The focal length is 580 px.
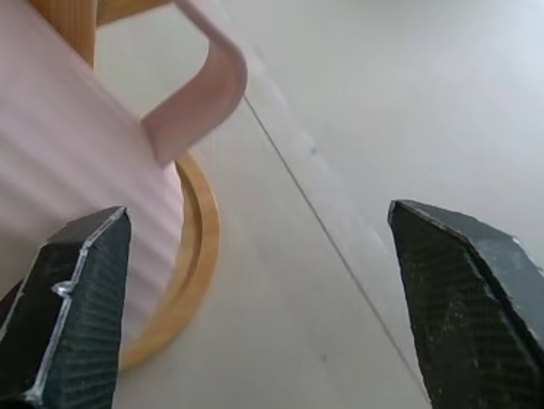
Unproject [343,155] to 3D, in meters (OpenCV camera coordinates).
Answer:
(0.032, -0.023, 0.266)

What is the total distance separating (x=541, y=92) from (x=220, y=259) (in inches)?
7.93

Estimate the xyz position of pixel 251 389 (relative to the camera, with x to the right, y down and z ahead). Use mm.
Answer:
(-8, 64, 205)

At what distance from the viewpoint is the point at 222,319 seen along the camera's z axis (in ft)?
0.71

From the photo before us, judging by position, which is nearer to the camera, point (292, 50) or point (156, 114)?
point (156, 114)

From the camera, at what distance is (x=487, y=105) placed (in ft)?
0.99

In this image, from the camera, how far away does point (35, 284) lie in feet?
0.23

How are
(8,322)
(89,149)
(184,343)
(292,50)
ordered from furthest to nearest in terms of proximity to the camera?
(292,50), (184,343), (89,149), (8,322)

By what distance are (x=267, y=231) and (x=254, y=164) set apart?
0.105 ft

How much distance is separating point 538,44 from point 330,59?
0.13m

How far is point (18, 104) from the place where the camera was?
3.75 inches

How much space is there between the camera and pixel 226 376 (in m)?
0.20

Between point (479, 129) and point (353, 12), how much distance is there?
3.54 inches

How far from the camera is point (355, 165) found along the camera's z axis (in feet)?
0.87

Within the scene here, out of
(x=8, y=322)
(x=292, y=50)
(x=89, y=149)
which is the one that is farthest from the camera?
(x=292, y=50)

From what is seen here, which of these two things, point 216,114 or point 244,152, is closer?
point 216,114

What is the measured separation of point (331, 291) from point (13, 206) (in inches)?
6.13

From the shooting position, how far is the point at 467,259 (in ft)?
0.26

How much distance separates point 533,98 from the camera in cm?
31.3

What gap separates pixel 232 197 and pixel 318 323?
0.198 feet

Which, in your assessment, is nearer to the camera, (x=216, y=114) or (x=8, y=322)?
(x=8, y=322)

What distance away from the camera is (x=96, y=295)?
0.256 ft

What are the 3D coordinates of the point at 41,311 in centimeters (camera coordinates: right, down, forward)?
(-2.7, 1.3, 6.6)
